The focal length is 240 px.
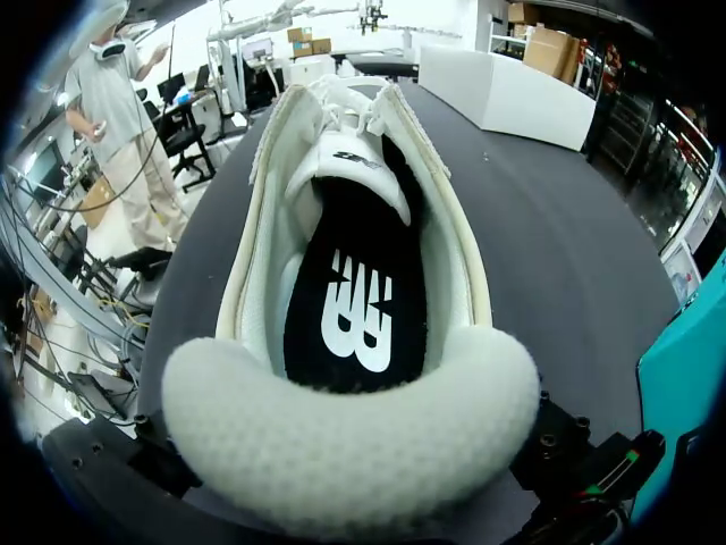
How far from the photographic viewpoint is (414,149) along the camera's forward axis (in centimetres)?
7.2

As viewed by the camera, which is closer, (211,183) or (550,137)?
(211,183)

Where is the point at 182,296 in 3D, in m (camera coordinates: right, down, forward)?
(-0.142, 0.023, 0.148)

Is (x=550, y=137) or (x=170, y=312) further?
(x=550, y=137)

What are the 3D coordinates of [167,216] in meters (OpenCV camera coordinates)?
(-1.138, -0.293, 1.025)

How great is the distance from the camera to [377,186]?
87 mm

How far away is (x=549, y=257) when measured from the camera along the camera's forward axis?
0.163 meters

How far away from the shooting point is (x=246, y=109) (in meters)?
1.452

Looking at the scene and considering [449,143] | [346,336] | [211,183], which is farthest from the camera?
[449,143]

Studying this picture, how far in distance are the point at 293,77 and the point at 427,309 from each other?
375.2 centimetres

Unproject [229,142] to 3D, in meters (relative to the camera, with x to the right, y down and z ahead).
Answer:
(-0.995, -0.924, 1.409)

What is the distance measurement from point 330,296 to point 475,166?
24.2 centimetres

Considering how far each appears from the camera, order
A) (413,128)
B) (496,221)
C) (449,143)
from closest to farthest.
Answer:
1. (413,128)
2. (496,221)
3. (449,143)

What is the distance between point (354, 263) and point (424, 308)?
0.129ft

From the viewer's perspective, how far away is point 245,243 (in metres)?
0.058

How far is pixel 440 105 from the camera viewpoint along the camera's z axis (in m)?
0.405

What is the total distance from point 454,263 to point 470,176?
8.42 inches

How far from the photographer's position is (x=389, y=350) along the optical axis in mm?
90

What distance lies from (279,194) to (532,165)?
0.350 meters

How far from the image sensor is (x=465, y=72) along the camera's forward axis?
0.301m

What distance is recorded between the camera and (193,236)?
0.187 meters

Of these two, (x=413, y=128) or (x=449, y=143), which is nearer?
(x=413, y=128)

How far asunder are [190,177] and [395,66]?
1.915 m
